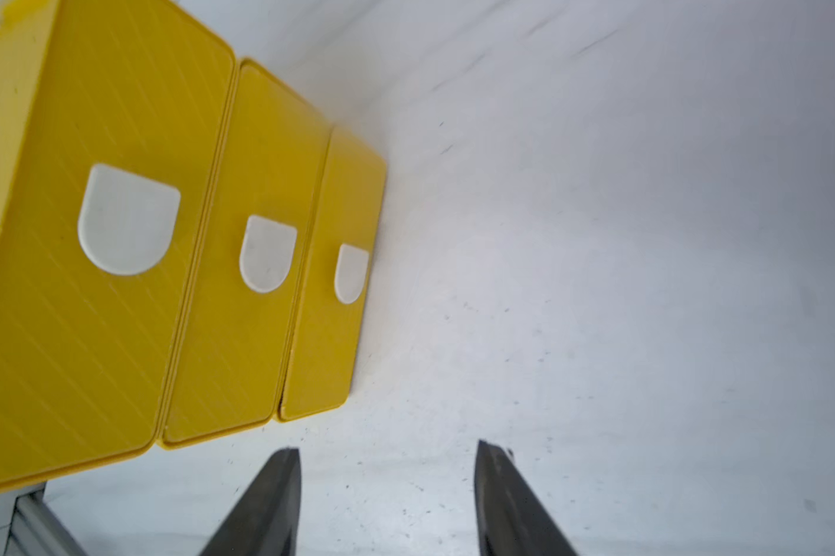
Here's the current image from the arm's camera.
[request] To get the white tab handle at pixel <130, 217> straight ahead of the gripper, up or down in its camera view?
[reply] up
